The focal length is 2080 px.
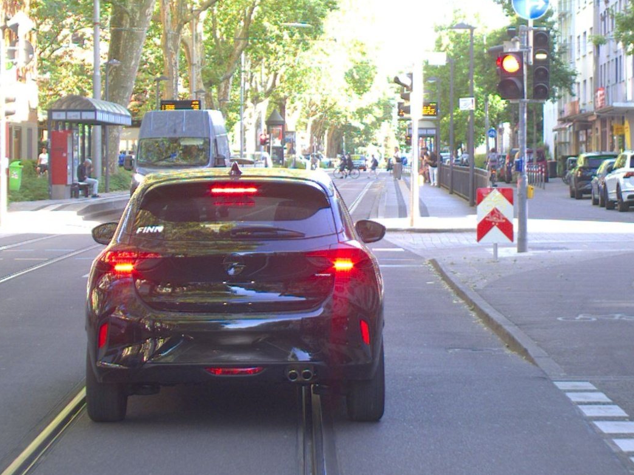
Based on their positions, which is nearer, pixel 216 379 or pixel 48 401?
pixel 216 379

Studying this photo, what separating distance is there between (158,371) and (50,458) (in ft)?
2.51

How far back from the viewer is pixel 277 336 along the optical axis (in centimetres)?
1111

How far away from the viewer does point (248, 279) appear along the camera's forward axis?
11144 millimetres

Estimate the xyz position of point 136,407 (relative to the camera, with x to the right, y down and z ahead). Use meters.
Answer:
(-1.01, 0.94, 11.63)

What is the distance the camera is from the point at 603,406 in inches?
506

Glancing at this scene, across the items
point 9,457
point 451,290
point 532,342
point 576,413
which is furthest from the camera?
point 451,290

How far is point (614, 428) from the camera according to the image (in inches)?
467

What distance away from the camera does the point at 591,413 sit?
12467mm

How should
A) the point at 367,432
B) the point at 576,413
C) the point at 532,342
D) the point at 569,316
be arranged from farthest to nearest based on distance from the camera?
the point at 569,316
the point at 532,342
the point at 576,413
the point at 367,432

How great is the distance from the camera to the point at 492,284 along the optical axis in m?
23.3

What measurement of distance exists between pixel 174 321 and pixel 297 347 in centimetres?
67

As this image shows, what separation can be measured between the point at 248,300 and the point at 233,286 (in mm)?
121

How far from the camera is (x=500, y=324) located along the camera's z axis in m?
19.2

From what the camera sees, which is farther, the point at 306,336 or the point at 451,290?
the point at 451,290

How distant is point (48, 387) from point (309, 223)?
309 cm

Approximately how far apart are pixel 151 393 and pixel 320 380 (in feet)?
3.10

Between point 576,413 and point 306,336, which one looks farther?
point 576,413

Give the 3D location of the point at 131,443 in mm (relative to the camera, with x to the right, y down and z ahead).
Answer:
(-981, 1083, 11047)

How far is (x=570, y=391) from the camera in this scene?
44.5 ft

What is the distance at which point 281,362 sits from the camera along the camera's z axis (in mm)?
11054

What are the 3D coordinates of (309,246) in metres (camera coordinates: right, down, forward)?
(-0.04, 0.05, 11.19)

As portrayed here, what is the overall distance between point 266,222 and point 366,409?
123 cm
